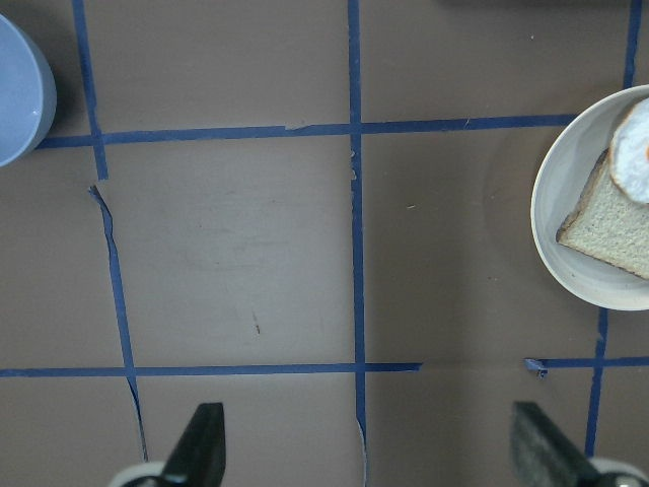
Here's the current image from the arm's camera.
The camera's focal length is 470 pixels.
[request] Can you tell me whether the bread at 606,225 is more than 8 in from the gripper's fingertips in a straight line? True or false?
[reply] True
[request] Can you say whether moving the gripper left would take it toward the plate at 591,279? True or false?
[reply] False
